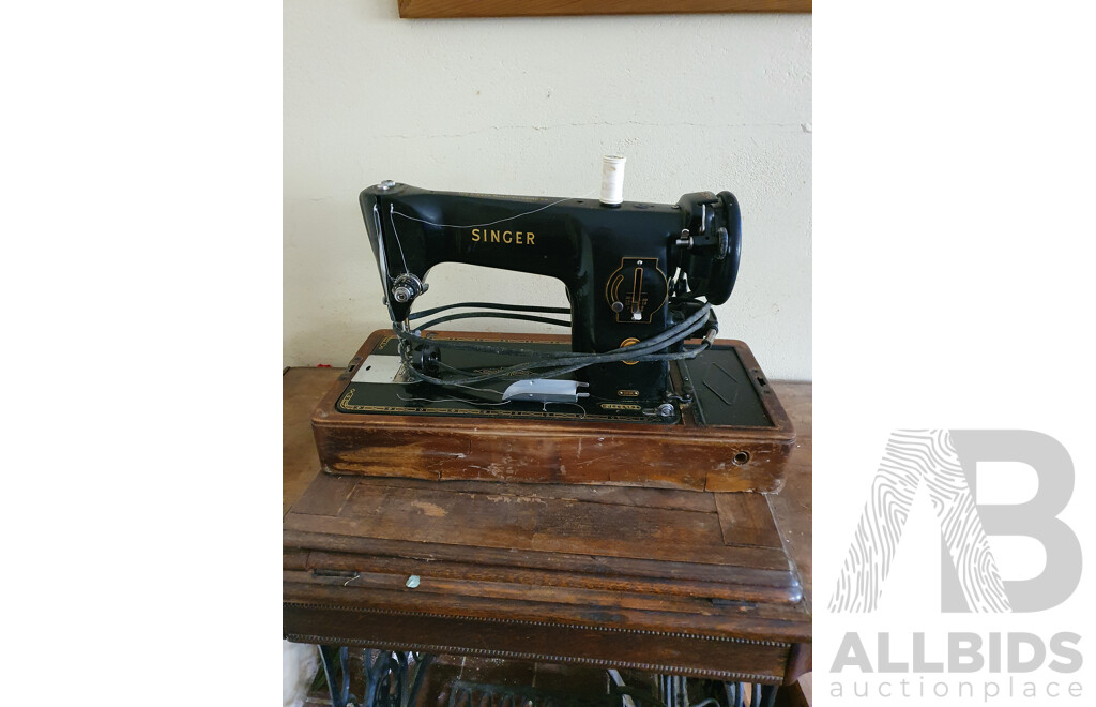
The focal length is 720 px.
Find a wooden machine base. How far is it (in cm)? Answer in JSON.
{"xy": [562, 433], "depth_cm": 76.9}
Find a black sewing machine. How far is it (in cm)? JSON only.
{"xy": [560, 381], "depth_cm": 82.0}
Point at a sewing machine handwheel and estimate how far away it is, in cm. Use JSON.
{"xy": [724, 253], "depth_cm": 75.2}
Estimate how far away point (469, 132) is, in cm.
94.7
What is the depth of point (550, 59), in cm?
90.6
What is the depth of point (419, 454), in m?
0.785
